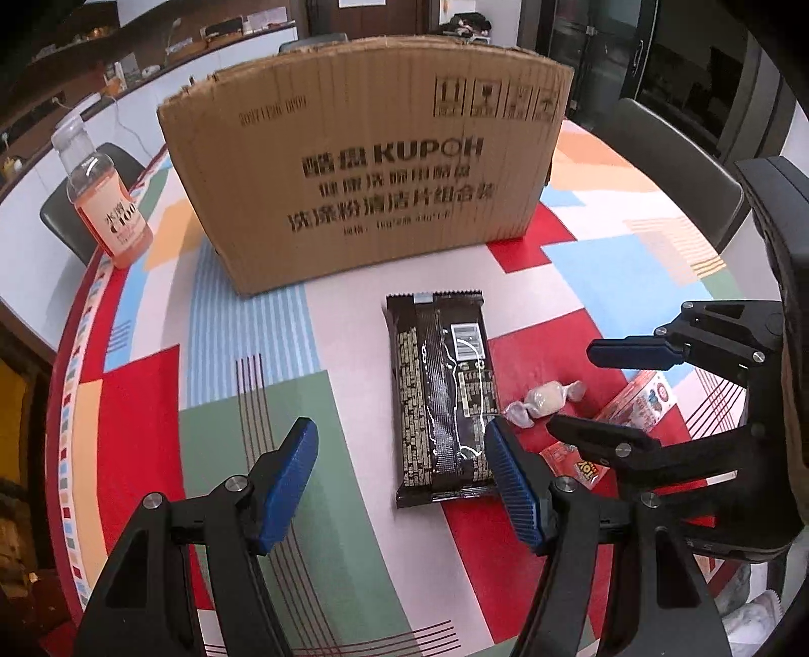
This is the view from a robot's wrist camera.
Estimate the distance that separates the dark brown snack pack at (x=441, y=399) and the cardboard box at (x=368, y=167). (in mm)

Approx. 130 millimetres.

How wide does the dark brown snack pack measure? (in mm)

Approx. 55 millimetres.

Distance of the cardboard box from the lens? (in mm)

Approx. 148 millimetres.

